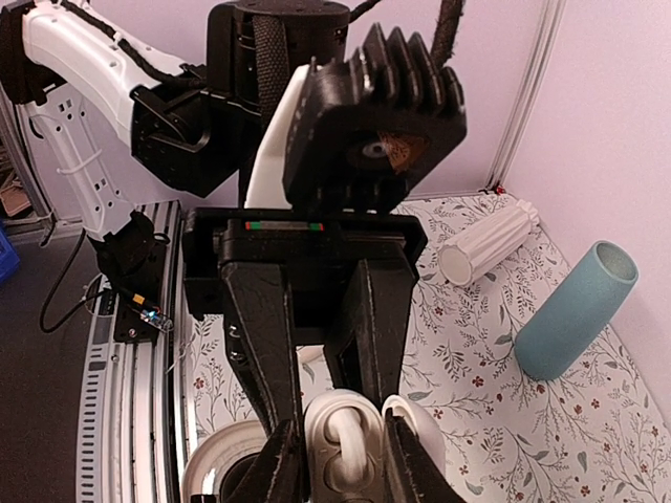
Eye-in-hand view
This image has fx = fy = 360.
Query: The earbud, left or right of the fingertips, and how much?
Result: Right by 0.1 inches.
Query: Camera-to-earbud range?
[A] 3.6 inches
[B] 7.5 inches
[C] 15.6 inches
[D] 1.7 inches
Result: [A]
